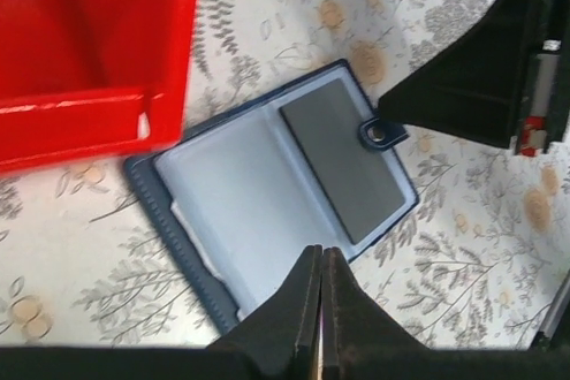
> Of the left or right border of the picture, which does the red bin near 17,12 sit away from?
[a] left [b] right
b
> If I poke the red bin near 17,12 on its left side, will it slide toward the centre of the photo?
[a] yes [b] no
a
